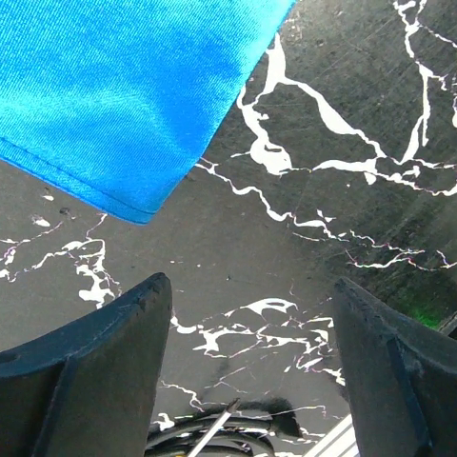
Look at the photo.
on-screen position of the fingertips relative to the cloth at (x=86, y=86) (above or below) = below
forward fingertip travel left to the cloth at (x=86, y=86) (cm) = 3.5
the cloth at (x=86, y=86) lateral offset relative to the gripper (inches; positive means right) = -2.0
